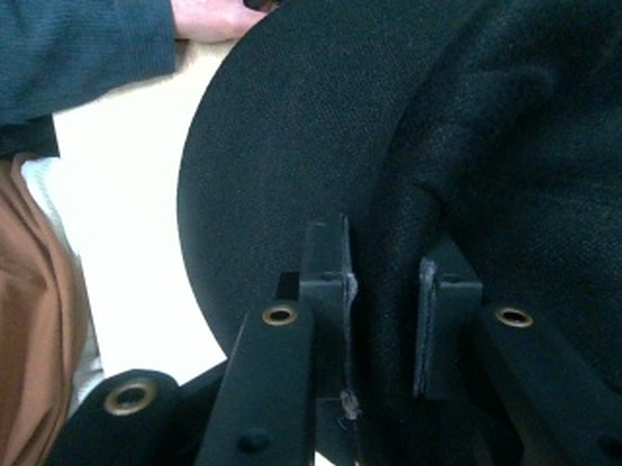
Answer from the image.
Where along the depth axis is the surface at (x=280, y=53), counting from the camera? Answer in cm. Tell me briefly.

It's roughly 14.4 cm from the lens.

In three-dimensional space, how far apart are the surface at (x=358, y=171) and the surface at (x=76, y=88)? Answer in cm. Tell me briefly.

I get 36.3 cm.

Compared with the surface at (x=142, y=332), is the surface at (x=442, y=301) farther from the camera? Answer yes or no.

No

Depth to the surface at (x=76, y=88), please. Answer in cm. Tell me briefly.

The camera is 38.9 cm from the surface at (x=76, y=88).

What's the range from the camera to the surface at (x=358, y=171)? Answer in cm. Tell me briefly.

It's roughly 12.7 cm from the lens.

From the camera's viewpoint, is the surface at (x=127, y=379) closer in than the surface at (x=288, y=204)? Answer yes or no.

Yes

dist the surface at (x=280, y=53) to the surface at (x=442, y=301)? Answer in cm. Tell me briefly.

Straight line: 10.6 cm.

